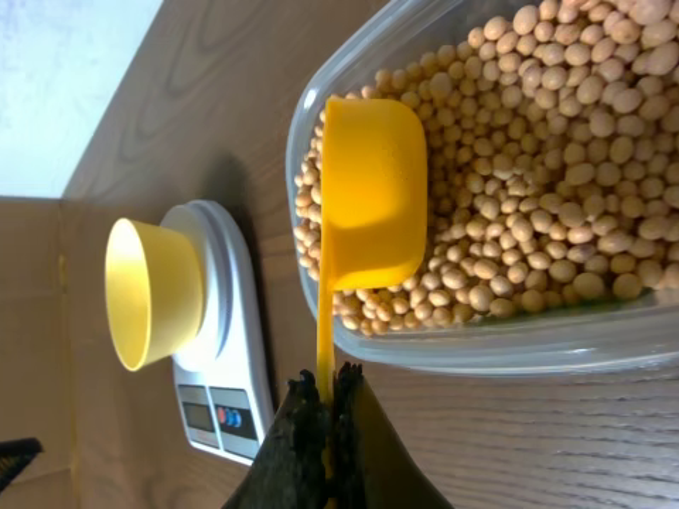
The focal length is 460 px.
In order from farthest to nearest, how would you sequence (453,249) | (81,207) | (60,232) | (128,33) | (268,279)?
(60,232) → (81,207) → (128,33) → (268,279) → (453,249)

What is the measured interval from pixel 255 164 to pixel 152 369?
0.337 meters

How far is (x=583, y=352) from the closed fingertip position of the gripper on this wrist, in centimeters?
6.6

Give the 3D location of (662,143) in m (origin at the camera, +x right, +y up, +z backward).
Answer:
(0.086, 0.030, -0.126)

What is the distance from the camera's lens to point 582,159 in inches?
5.24

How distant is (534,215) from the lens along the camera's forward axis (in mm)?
140

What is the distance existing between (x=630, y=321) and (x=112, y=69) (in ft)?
2.239

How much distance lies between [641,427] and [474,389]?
0.066 metres

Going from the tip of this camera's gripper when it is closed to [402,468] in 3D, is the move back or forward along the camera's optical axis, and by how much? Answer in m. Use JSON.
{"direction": "back", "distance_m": 0.032}

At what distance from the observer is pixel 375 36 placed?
15.7 cm

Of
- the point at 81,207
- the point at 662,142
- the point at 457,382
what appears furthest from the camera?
the point at 81,207

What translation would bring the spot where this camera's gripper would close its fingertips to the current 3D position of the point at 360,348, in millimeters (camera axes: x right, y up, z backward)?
(12, 0, -72)

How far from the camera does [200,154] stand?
17.22 inches

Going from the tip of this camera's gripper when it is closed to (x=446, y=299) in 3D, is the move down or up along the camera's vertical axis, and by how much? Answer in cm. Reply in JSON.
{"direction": "up", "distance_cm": 2.0}

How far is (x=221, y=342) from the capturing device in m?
0.351

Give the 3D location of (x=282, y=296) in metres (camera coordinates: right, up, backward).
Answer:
(-0.042, -0.030, -0.335)

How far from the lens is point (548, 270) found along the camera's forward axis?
14.1 cm

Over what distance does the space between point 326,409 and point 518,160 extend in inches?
4.05

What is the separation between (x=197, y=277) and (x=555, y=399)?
25.0 cm

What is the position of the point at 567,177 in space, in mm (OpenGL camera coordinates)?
(66, 22, -135)

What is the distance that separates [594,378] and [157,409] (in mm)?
509

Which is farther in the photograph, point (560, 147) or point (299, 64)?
point (299, 64)

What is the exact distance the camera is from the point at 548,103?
140 mm

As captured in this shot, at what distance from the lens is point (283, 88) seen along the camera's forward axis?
1.073ft

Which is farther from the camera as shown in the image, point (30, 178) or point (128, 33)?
point (30, 178)

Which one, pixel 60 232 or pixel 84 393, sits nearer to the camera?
pixel 84 393

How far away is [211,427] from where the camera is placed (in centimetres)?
39.4
